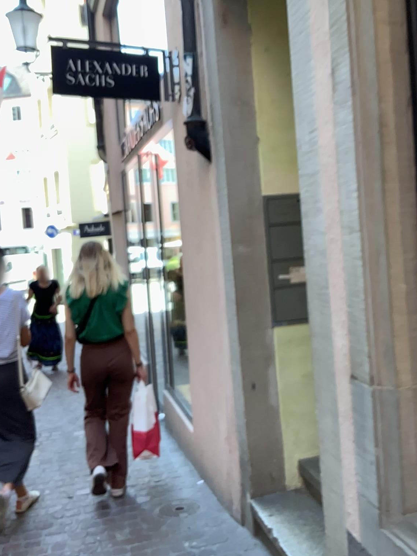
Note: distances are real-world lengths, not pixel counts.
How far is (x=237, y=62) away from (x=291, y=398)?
173 centimetres

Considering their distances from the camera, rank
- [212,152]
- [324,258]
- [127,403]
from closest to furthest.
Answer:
[324,258] < [212,152] < [127,403]

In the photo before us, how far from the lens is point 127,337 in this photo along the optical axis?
384 centimetres

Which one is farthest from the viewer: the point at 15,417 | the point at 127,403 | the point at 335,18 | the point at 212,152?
the point at 127,403

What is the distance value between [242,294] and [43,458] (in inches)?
102

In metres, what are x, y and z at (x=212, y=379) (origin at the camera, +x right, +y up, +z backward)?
(0.03, -0.59, -3.48)

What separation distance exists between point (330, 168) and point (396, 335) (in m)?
0.53

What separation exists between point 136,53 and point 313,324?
2381 millimetres

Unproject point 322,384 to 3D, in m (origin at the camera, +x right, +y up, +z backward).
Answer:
(0.38, -0.36, -1.99)

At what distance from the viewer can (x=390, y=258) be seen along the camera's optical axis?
1575 mm

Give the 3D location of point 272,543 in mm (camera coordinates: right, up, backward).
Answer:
(288, -1180, -2653)

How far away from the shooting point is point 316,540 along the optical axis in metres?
2.44

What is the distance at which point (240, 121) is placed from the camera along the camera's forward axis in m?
2.89

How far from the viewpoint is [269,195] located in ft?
9.81

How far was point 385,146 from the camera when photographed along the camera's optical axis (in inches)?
61.2

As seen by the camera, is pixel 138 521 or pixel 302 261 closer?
pixel 302 261

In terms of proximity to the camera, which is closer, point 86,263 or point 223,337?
point 223,337

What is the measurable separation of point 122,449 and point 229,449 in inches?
37.7

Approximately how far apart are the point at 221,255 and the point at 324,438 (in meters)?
1.20

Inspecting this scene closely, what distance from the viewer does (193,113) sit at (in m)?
3.25

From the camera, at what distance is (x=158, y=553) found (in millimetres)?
2938

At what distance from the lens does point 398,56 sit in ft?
5.03

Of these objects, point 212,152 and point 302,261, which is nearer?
point 302,261
